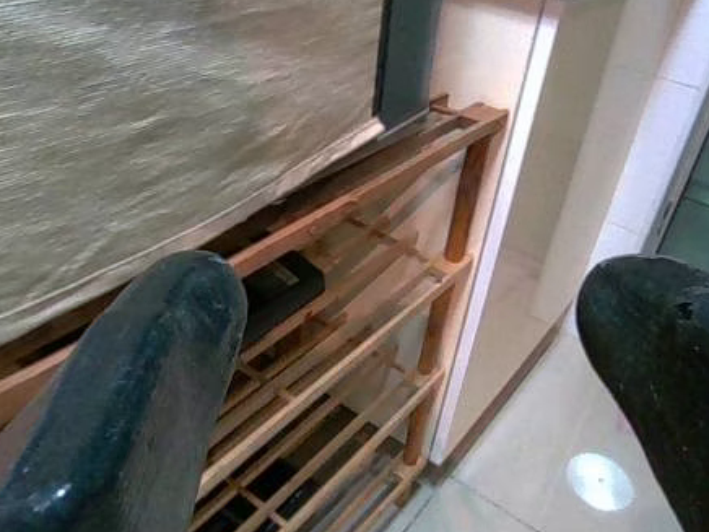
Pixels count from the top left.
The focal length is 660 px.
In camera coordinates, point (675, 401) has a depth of 7.9 cm.
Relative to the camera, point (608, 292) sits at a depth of 9.4 cm.
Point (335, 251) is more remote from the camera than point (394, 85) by 21.9 cm.
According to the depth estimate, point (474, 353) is 85.6 cm from the camera.
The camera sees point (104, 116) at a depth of 29.2 cm.
